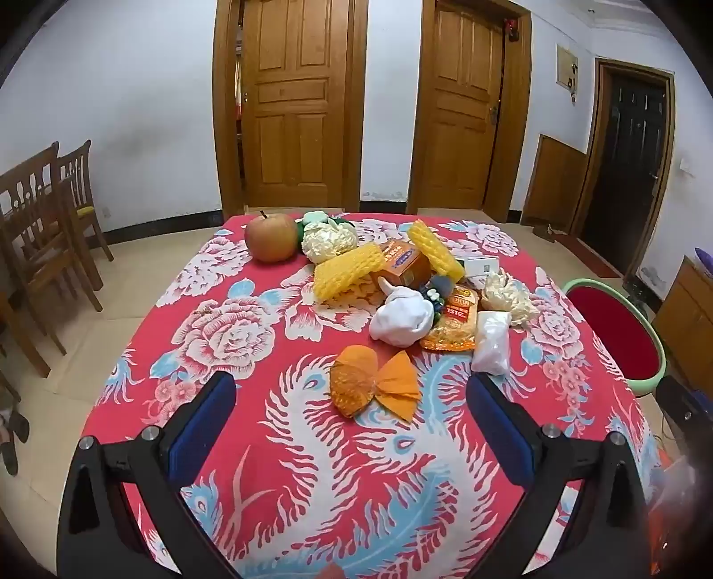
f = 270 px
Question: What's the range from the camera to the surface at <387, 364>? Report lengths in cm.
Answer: 20.2 cm.

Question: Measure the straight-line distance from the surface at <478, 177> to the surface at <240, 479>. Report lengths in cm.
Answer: 261.9 cm.

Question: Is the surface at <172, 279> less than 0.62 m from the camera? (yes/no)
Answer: No.

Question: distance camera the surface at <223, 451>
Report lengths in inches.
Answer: 5.9 in.

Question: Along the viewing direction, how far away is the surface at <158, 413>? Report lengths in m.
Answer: 0.162 m.

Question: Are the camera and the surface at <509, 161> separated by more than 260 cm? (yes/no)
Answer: No.

